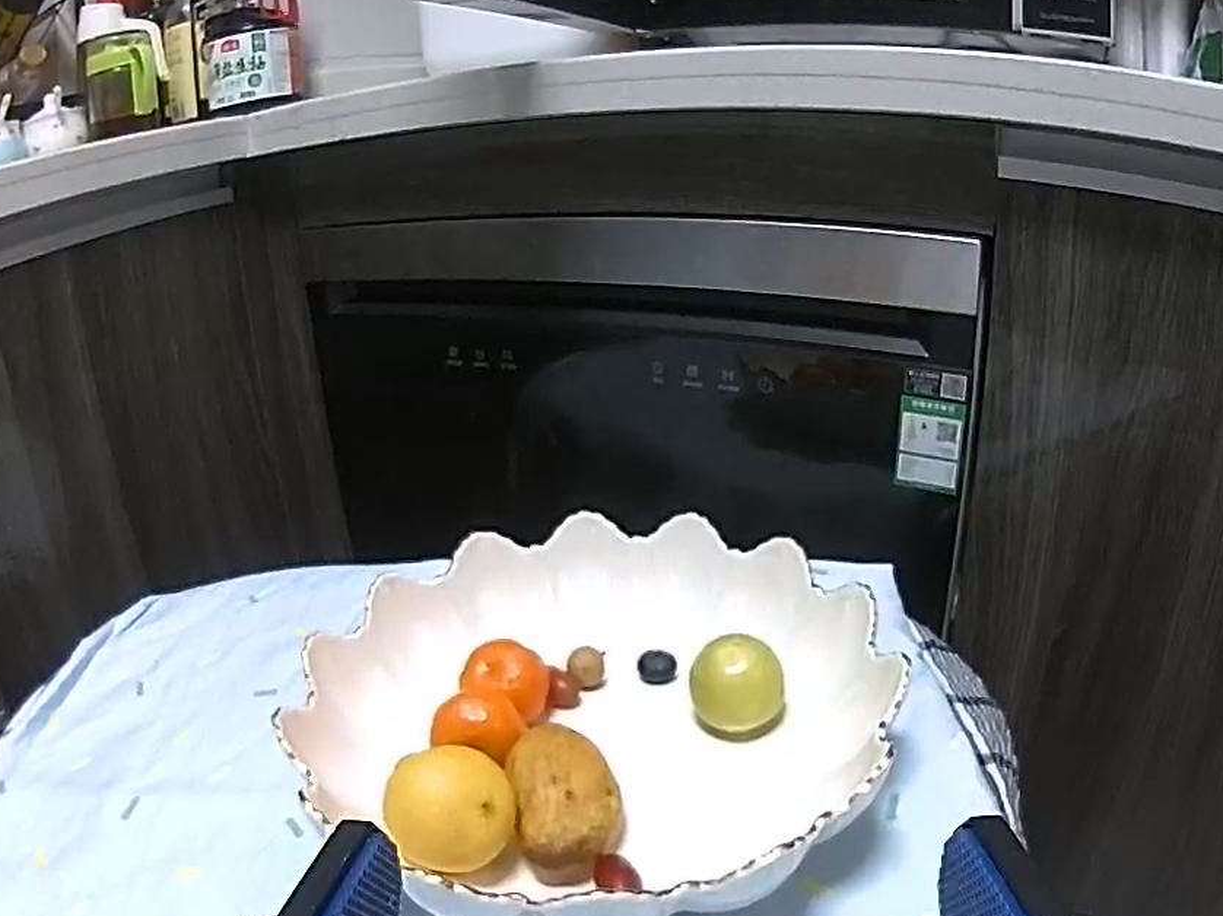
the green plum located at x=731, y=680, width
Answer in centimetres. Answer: Approximately 4.6 centimetres
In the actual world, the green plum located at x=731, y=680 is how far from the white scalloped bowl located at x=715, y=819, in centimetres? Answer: Approximately 6.9 centimetres
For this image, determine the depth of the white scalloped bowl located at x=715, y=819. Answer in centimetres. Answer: Approximately 39.6 centimetres
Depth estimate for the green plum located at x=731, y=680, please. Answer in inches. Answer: Approximately 16.9 inches
